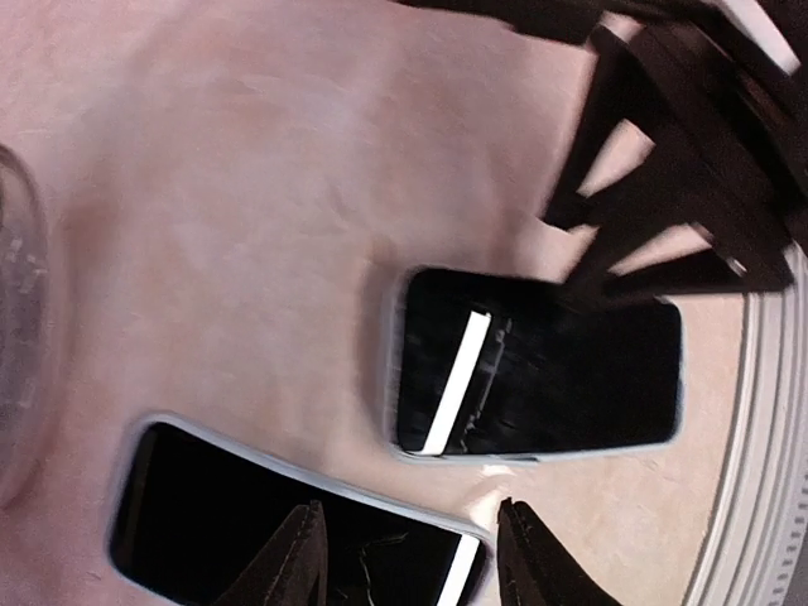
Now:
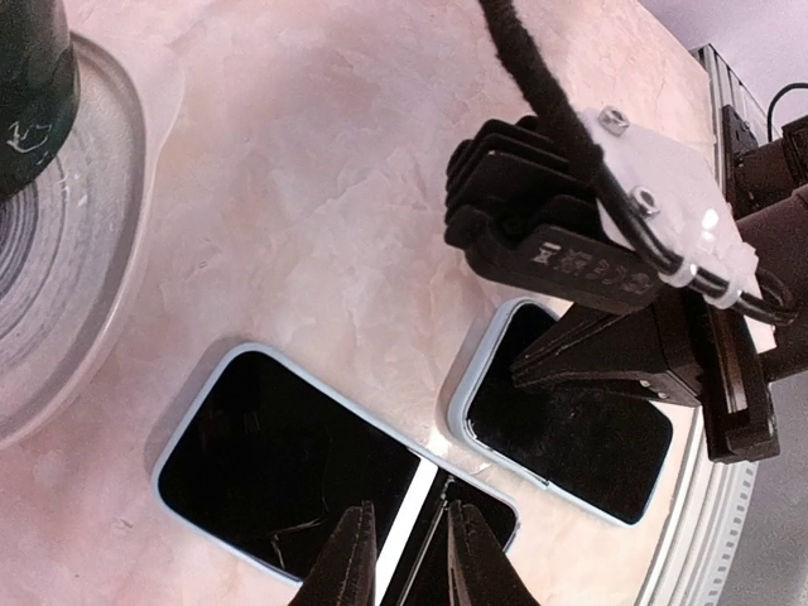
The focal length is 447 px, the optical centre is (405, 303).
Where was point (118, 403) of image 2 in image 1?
[73, 469]
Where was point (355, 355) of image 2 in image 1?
[280, 406]
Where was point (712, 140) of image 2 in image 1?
hidden
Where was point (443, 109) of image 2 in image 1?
[363, 112]
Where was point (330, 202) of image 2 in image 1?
[238, 247]
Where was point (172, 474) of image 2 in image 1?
[118, 532]
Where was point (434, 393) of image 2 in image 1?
[376, 437]
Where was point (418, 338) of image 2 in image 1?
[350, 379]
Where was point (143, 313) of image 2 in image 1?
[81, 386]
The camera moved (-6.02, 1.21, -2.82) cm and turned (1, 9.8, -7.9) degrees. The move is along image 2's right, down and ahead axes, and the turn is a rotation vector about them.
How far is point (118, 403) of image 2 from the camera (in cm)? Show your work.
Match in image 1: (73, 469)
Lens distortion: too large to triangulate
Estimated depth ≈ 14.3 cm
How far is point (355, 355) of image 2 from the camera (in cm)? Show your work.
Match in image 1: (280, 406)
Lens distortion: small
With the camera's turn undone = (280, 406) rotated by (-1, -9.8, 7.9) degrees = (177, 397)
Disparity in x = 177 - 355 = -178 px
Pixels from centre = 177 - 405 = -228 px
Depth = (focal length * move right - pixels from centre * move ahead) / disparity = (447 * (-6.02) - (-228) * (-2.82)) / (-178) = (-2690.94 - 642.96) / (-178) = -3333.9 / (-178) = 18.7 cm
